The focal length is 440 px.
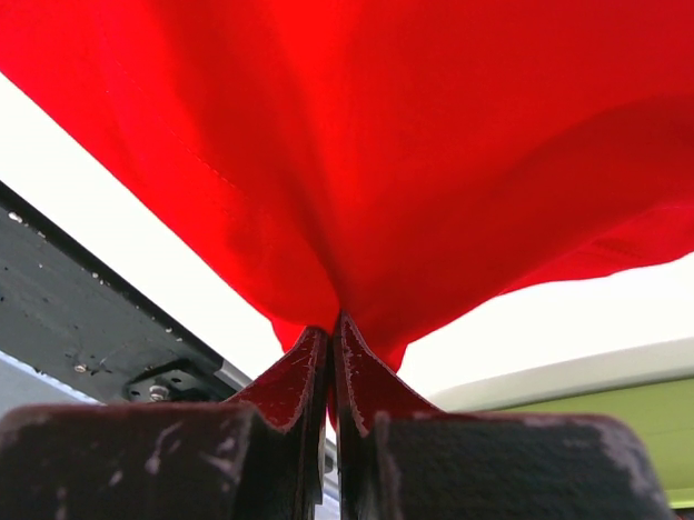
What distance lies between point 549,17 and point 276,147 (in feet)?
0.334

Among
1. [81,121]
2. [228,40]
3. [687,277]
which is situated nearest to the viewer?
[228,40]

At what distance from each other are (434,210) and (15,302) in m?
0.242

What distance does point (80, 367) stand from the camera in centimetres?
28.9

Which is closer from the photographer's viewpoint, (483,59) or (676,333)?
(483,59)

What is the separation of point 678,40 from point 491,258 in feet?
0.323

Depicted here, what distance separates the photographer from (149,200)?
190 mm

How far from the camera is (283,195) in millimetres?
176

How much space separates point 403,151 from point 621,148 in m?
0.084

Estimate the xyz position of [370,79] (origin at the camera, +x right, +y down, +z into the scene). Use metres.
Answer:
(0.008, -0.063, 0.151)

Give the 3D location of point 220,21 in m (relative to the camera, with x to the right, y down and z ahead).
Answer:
(-0.041, -0.077, 0.140)

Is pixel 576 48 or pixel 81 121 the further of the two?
pixel 81 121

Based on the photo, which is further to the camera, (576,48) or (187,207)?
(187,207)

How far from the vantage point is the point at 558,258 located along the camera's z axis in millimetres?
198

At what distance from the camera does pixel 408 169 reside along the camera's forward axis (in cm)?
17.2

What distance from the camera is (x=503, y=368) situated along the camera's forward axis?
284 millimetres

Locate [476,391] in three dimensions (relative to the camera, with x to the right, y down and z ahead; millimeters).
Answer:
(92, 93, 307)

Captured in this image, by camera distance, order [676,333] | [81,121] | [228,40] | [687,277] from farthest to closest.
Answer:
1. [676,333]
2. [687,277]
3. [81,121]
4. [228,40]

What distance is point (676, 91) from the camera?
0.153 meters

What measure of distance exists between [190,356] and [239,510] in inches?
10.93

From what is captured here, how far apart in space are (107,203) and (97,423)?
19.5cm

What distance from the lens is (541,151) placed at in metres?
0.171

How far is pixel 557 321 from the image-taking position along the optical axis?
0.813 feet
